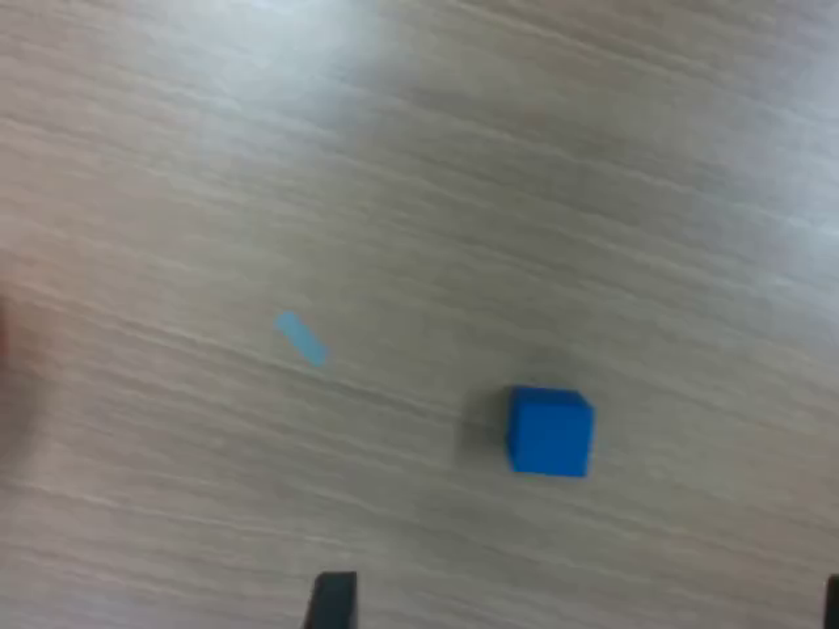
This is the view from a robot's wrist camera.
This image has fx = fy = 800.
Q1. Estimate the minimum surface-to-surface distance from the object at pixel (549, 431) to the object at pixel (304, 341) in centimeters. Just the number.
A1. 7.0

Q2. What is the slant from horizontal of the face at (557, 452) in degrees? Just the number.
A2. 1

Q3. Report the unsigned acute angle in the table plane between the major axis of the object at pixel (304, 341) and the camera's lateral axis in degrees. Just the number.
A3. 46

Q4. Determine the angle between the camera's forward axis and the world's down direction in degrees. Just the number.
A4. 9

